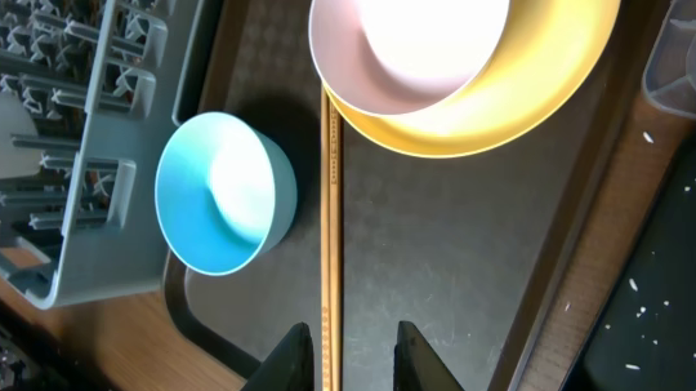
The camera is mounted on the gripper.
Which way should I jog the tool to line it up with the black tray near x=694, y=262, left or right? Should be right.
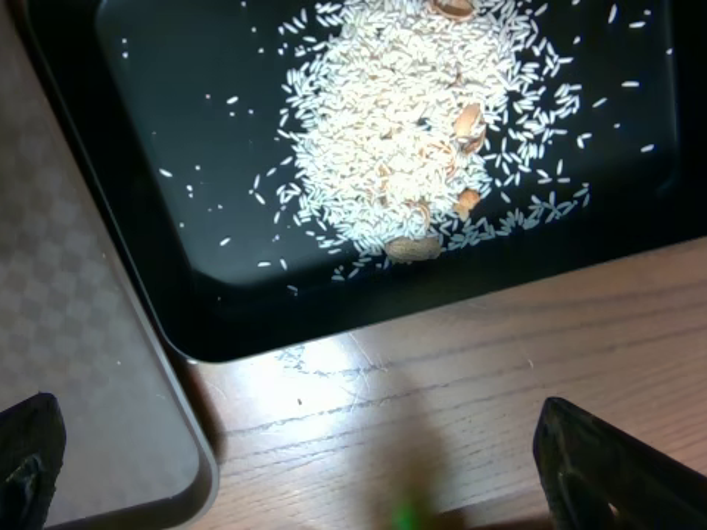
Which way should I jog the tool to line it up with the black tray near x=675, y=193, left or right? Should be right.
